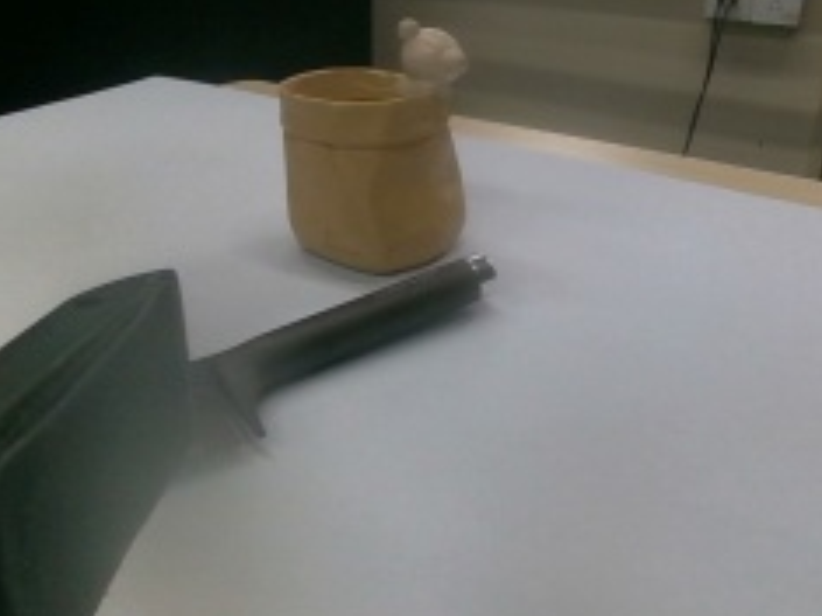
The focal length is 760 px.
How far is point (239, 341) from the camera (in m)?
0.30
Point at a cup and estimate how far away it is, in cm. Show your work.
Position in the image: (369, 166)
Edge pixels: (288, 176), (456, 161)
Apparent size = sqrt((456 - 288)^2 + (176 - 161)^2) = 169 px
Real size: about 7.6 cm
Depth = focal length * real size / apparent size = 760 * 7.6 / 169 = 34.2 cm
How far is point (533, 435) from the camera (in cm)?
24.6
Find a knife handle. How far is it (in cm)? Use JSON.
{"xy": [348, 327], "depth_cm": 28.1}
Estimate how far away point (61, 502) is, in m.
0.06
